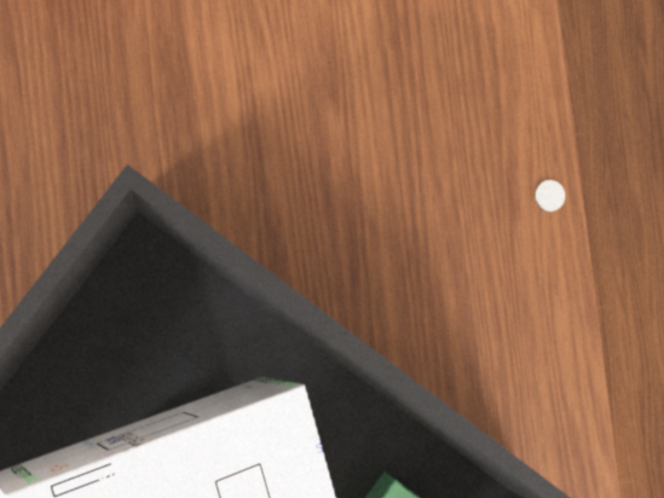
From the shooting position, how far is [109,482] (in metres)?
0.463

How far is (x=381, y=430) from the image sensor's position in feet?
2.011

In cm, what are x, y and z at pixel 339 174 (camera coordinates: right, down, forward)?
(0.4, -4.6, 62.1)

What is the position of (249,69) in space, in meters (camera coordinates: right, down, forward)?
(-0.050, -0.110, 0.616)

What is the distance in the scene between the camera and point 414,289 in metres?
0.624

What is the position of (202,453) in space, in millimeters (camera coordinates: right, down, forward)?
(-63, 99, 483)

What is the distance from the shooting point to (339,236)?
2.030ft

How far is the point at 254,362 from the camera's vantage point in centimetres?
60.3

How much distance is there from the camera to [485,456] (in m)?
0.509

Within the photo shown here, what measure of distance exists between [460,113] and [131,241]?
21.9cm

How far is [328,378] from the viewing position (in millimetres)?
610

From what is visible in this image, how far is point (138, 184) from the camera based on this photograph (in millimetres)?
482

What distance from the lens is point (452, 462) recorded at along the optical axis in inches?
24.37
